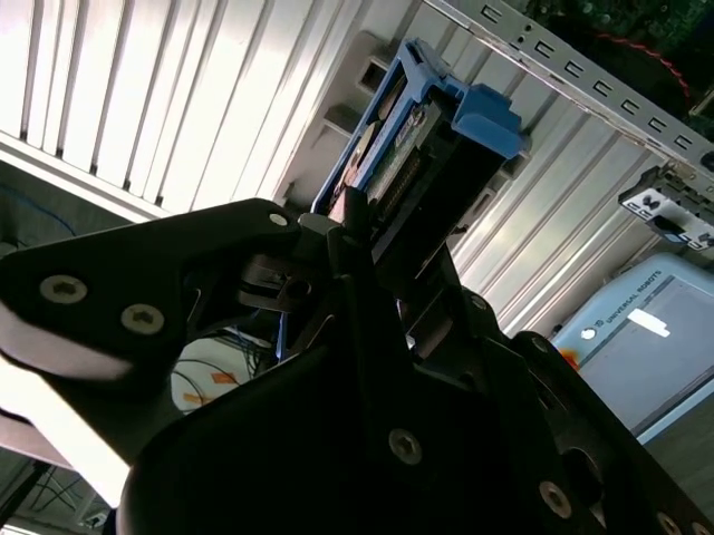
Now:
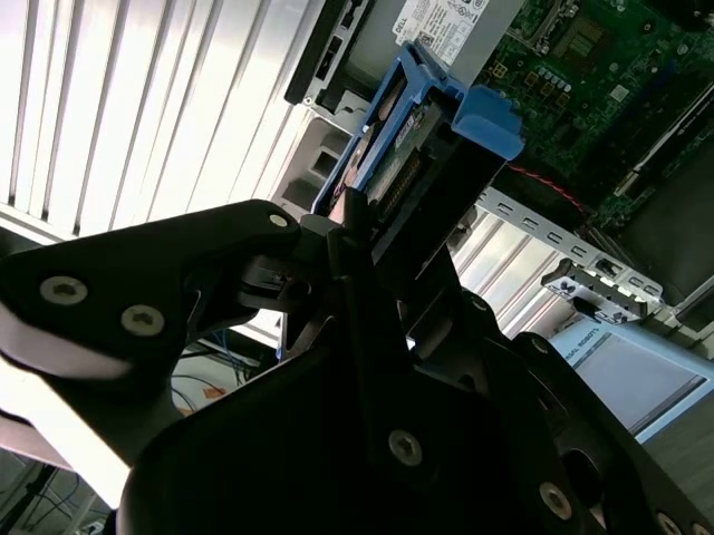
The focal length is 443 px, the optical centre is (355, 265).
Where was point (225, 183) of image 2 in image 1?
[258, 110]
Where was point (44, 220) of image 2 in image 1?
[58, 157]
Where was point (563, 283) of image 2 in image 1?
[647, 198]
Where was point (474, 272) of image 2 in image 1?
[525, 212]
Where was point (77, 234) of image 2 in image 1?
[94, 173]
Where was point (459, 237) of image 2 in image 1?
[516, 165]
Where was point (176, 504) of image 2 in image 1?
on the gripper
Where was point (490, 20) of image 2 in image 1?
out of view
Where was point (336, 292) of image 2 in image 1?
on the gripper
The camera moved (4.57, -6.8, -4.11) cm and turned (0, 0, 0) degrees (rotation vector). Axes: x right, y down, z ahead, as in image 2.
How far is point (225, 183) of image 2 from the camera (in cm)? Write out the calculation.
Match in image 1: (258, 110)
Lens distortion: small
With the camera's turn undone = (258, 110) rotated by (0, 0, 0) degrees = (258, 110)
Parallax in y = 110 - 183 = -73 px
Pixels from centre = 110 - 265 = -155 px
Depth = (focal length * move down - pixels from centre * move ahead) / parallax = (443 * (-6.8) - (-155) * (-4.11)) / (-73) = (-3012.4 - 637.05) / (-73) = -3649.45 / (-73) = 50.0 cm
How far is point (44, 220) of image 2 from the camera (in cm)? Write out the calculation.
Match in image 1: (58, 157)
Lens distortion: small
With the camera's turn undone = (58, 157) rotated by (0, 0, 0) degrees = (58, 157)
Parallax in y = 157 - 220 = -63 px
Pixels from centre = 157 - 265 = -108 px
Depth = (focal length * move down - pixels from centre * move ahead) / parallax = (443 * (-6.8) - (-108) * (-4.11)) / (-63) = (-3012.4 - 443.88) / (-63) = -3456.28 / (-63) = 54.9 cm
